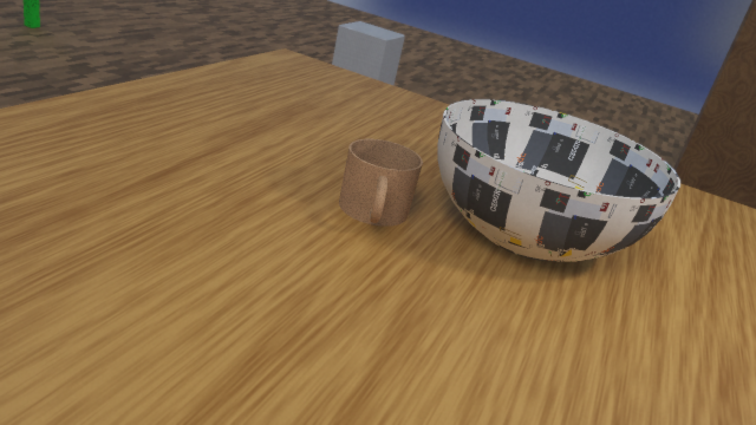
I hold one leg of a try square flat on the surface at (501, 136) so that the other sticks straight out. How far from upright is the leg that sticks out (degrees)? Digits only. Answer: 74
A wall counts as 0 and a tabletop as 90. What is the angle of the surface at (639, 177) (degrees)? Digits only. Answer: 9
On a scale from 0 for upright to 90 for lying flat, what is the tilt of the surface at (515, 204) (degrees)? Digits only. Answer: 11
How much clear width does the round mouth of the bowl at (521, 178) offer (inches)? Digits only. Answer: 9.3
